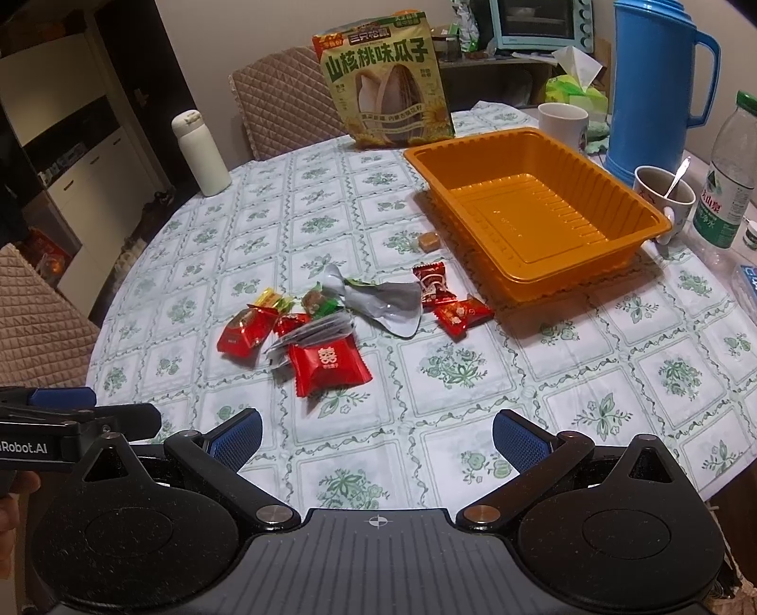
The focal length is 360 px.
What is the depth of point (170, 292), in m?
0.446
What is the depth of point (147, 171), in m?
2.450
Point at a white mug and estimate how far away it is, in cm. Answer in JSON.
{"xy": [566, 122], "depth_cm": 40.2}
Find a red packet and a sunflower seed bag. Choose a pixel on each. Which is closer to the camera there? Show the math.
Red packet: at (335, 364), depth ≈ 28.6 cm
Sunflower seed bag: at (379, 67), depth ≈ 45.1 cm
Compare the depths: 28.6 < 45.1
Answer: red packet
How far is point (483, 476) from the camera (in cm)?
22.8
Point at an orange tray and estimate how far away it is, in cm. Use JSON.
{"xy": [532, 212], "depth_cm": 39.5}
